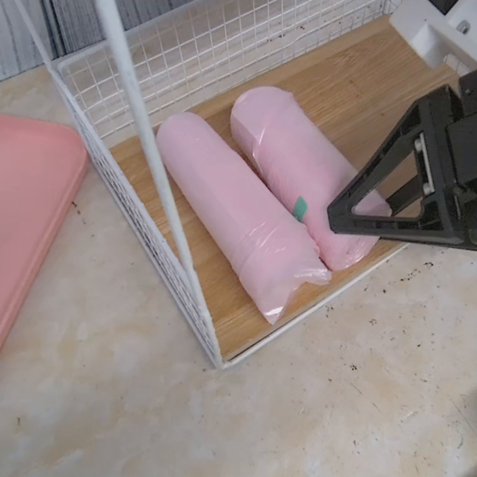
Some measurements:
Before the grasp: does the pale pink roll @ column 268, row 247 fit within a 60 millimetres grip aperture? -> Yes.
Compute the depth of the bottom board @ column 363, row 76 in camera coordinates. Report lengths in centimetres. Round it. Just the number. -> 38
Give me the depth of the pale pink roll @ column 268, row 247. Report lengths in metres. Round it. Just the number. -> 0.26
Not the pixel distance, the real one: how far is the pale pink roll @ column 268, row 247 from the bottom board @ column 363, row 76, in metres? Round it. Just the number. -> 0.21
